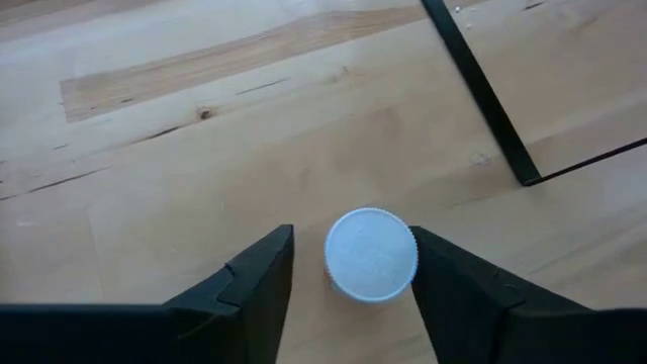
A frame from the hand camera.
Quick one: depth of the point at <312, 346>? [millimetres]
Answer: 142
Quick one: depth of the point at <32, 216>? [millimetres]
Answer: 150
Quick one: depth of the point at <353, 281>? [millimetres]
Answer: 82
Quick one: depth of the point at <149, 93>? [millimetres]
Answer: 168
Quick one: depth of the point at <136, 226>? [millimetres]
Answer: 151
Quick one: depth of the point at <96, 121>? [millimetres]
Answer: 162
Please report the distance between the lens and the point at <472, 121>. [millimetres]
Answer: 172
